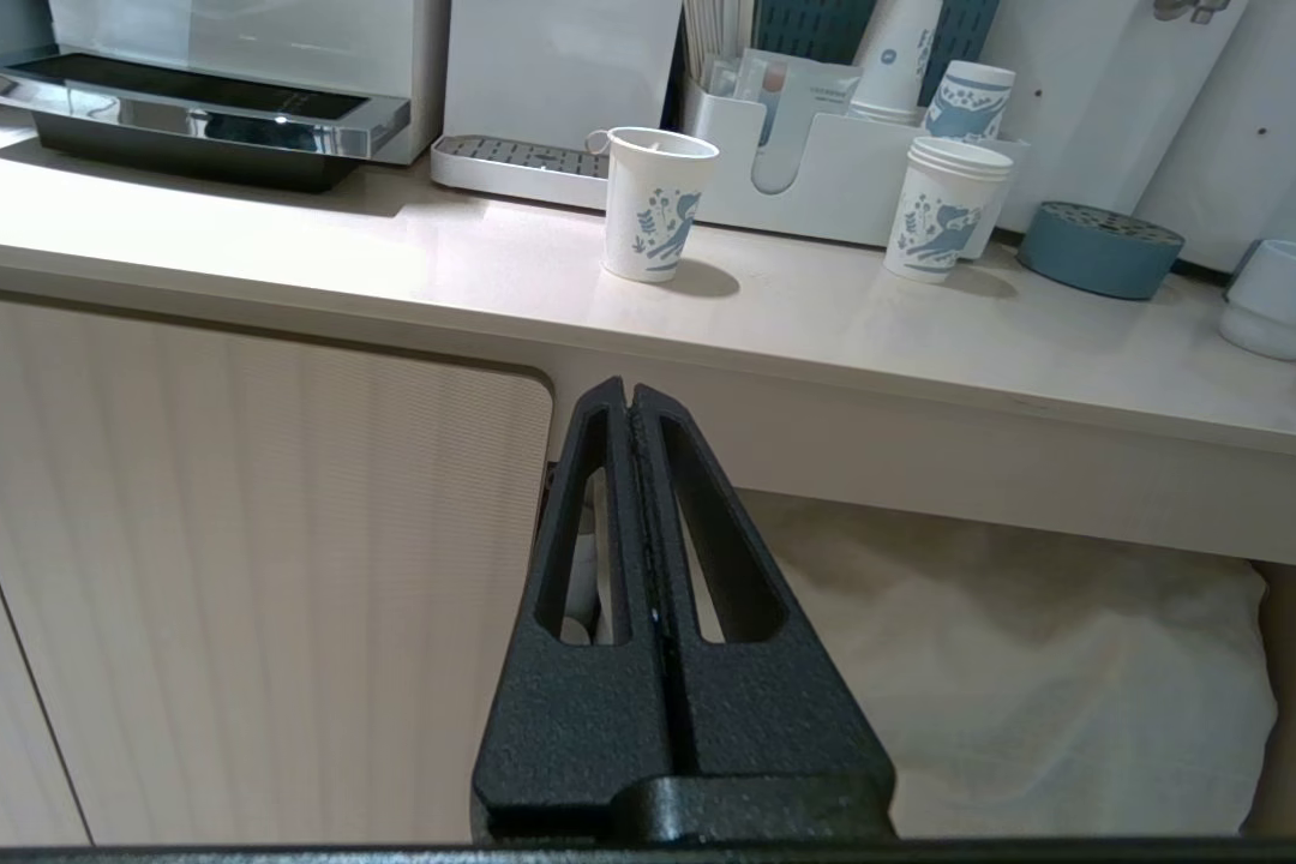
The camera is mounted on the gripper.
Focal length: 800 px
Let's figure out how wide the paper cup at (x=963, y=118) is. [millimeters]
56 mm
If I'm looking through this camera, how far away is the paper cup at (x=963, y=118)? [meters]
0.656 m
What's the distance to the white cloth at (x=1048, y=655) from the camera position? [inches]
30.0 in
